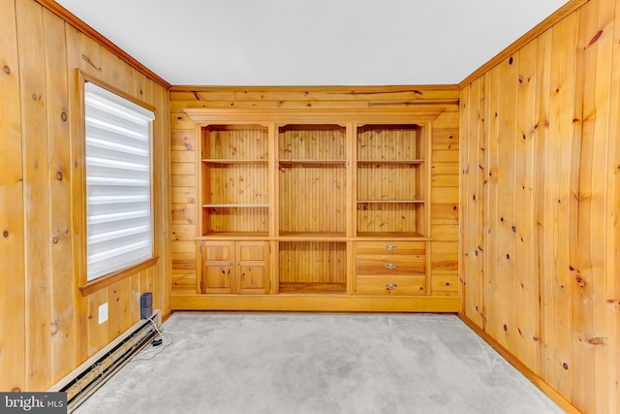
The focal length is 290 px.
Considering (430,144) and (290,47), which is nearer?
(290,47)

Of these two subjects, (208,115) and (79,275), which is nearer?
(79,275)

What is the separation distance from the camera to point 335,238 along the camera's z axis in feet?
9.77

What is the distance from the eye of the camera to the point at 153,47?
217cm

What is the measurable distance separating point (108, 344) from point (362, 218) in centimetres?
258

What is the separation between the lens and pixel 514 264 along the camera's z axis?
7.02ft

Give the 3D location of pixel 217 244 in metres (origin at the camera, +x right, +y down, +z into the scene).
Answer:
(-0.97, 0.39, 2.99)

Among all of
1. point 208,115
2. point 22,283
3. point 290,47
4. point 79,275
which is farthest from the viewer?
point 208,115

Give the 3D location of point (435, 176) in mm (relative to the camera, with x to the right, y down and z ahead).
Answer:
(1314, -315, 3000)

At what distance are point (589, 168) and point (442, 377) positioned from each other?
1552 millimetres

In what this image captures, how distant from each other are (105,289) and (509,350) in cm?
305

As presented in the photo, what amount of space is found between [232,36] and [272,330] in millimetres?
2414

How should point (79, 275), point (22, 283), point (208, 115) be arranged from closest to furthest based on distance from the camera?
1. point (22, 283)
2. point (79, 275)
3. point (208, 115)

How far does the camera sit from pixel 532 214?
195cm

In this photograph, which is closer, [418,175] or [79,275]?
[79,275]

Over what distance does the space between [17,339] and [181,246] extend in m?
1.59

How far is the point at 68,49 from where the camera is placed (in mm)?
1788

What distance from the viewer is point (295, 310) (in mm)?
3004

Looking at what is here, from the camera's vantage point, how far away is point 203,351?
89.5 inches

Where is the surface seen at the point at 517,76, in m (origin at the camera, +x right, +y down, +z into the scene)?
(1.52, -0.96, 2.10)

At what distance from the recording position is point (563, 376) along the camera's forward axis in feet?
5.57

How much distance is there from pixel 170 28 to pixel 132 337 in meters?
2.28

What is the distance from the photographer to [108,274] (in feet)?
6.80
